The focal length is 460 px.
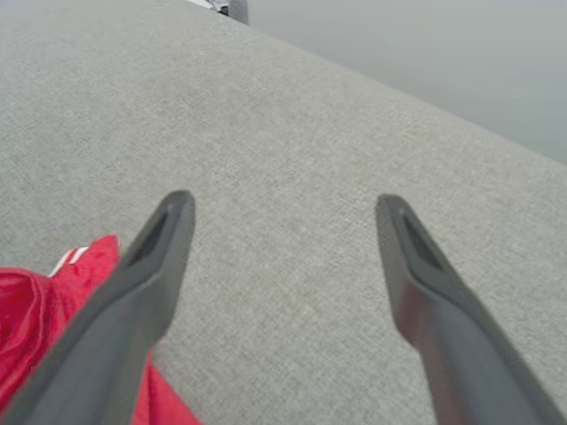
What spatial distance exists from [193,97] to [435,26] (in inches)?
13.06

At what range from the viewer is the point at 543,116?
19.75 inches

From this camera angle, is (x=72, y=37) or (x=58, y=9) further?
(x=58, y=9)

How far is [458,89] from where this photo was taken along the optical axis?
56.2 centimetres

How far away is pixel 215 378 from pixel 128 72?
11.00 inches

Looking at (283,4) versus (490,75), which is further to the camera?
(283,4)

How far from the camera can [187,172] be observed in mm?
308

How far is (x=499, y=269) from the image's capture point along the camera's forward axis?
0.262 meters

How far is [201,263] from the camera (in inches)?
10.38

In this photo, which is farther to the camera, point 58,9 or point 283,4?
point 283,4

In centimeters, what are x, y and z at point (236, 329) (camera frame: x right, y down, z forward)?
(-2.4, 5.9, 24.0)

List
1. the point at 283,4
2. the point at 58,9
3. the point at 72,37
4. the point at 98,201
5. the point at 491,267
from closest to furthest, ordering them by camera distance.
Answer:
the point at 491,267 < the point at 98,201 < the point at 72,37 < the point at 58,9 < the point at 283,4

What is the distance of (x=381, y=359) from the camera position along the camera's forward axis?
0.229 metres

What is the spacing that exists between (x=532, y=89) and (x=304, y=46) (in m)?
0.362

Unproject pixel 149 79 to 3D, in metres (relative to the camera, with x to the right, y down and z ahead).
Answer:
(-0.115, -0.114, 0.382)

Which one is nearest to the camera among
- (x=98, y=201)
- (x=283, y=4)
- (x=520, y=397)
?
(x=520, y=397)

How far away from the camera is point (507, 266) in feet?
0.866

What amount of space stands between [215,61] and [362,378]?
0.965 feet

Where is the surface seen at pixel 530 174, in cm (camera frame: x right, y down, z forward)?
(17.1, -2.6, 32.2)

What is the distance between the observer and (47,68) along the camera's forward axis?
40.1 centimetres

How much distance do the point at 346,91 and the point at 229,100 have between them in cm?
10.0

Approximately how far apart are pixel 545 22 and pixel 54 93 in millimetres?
467

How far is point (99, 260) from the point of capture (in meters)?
0.239
